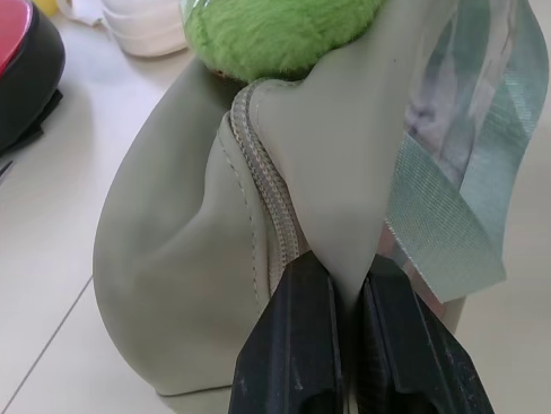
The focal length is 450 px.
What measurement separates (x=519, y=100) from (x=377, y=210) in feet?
0.492

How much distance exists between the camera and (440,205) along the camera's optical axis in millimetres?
116

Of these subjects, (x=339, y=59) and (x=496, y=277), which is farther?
(x=496, y=277)

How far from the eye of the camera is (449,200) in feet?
0.384

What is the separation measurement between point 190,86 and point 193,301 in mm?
56

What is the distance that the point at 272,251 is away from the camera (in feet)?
0.327

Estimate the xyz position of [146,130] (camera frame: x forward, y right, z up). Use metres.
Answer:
(0.121, -0.034, 0.020)

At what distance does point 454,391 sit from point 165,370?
84 millimetres

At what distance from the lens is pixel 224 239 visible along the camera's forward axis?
101mm

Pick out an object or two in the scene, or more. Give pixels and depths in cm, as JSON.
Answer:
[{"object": "keychain", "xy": [295, 11], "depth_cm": 10.0}]

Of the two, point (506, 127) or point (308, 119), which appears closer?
point (308, 119)

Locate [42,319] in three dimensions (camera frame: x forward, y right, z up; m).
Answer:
(0.283, -0.147, -0.071)

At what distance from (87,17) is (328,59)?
0.493 meters

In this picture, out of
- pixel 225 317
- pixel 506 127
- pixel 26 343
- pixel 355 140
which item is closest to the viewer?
pixel 355 140

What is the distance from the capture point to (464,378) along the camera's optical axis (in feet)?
0.199

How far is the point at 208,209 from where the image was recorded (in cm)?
10.2

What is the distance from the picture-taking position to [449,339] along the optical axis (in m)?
0.066

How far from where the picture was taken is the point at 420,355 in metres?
0.062
